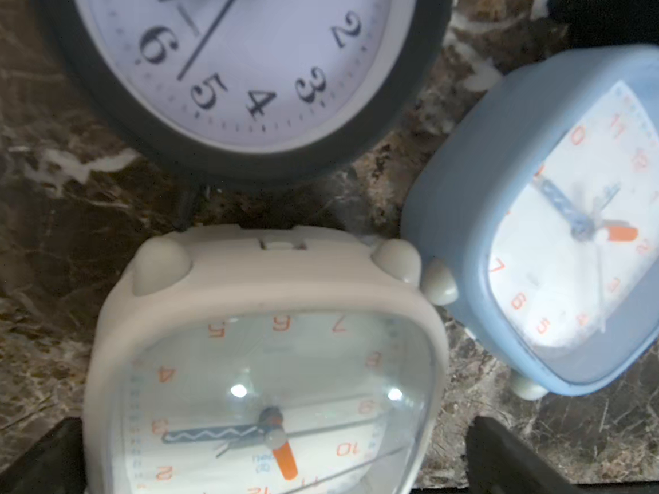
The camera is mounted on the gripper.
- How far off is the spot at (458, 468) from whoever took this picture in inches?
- It's about 7.7 in away.
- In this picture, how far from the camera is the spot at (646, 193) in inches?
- Its depth is about 5.6 in.
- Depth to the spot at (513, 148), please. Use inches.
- 4.4 in from the camera.
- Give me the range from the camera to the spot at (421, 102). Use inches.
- Approximately 5.3 in.
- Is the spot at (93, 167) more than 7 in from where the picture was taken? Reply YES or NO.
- NO
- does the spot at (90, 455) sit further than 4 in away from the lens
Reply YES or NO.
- NO
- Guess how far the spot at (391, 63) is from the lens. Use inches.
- It's about 3.4 in away.
